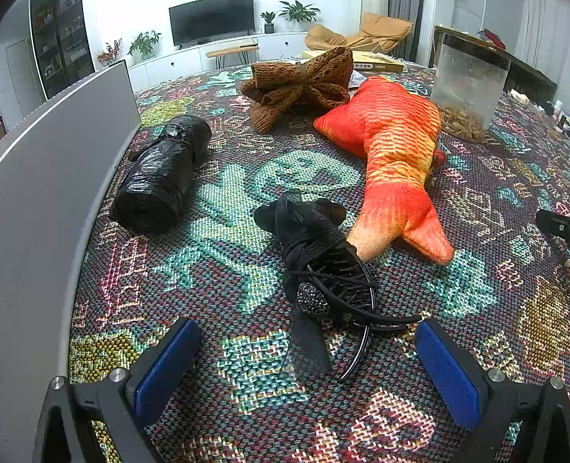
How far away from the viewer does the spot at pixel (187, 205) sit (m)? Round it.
0.18 metres
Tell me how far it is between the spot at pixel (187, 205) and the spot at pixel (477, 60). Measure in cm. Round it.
32 centimetres
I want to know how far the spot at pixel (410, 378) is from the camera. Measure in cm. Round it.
9 centimetres
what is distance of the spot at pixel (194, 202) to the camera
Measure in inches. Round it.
7 inches
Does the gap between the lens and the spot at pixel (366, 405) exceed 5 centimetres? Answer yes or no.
yes
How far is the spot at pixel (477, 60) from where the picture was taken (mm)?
168 millimetres
